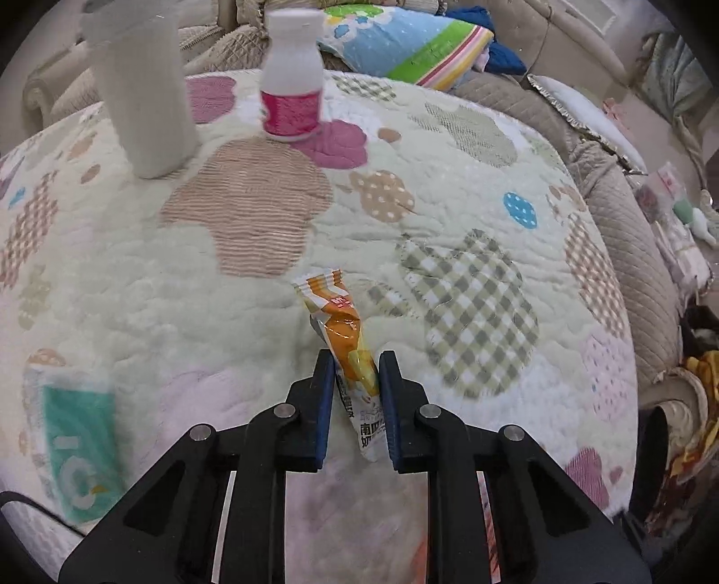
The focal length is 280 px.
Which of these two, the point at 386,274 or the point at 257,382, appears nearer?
the point at 257,382

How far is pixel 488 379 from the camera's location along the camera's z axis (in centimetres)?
14.6

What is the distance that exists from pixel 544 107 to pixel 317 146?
1.111 m

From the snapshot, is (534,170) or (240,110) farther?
(534,170)

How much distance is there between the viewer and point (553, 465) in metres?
0.050

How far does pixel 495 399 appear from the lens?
0.142 metres

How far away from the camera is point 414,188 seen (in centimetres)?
19.2

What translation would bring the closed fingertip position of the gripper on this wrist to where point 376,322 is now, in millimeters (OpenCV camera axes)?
(11, -19, 17)

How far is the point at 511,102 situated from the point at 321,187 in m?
0.898

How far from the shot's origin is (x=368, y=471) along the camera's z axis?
117 millimetres

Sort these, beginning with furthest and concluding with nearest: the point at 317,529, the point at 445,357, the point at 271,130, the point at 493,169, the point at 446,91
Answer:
1. the point at 446,91
2. the point at 493,169
3. the point at 271,130
4. the point at 445,357
5. the point at 317,529

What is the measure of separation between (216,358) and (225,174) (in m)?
0.128

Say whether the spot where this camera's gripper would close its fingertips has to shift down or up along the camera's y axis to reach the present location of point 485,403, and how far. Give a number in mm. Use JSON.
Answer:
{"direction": "down", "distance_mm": 29}

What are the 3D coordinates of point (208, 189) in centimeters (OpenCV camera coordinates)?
(-10.2, -7.2, 16.2)

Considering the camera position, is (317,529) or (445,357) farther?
(445,357)

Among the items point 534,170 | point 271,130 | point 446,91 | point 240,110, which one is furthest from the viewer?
point 446,91

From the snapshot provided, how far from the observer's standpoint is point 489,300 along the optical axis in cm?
16.7

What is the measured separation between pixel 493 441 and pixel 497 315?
113 millimetres

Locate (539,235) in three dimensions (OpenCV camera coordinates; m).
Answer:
(0.165, -0.053, 0.205)

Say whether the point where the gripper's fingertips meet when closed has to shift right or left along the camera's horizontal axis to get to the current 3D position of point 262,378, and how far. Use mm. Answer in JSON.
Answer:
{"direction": "left", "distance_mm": 46}

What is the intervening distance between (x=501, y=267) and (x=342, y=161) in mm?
140

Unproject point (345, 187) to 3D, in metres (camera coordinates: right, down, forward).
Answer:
(-0.007, -0.073, 0.180)

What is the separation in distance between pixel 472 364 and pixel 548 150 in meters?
0.360

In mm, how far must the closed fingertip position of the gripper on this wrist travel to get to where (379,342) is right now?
20

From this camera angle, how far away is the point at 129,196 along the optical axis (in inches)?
5.89

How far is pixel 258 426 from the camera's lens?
0.069 meters

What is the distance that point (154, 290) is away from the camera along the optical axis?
0.429ft
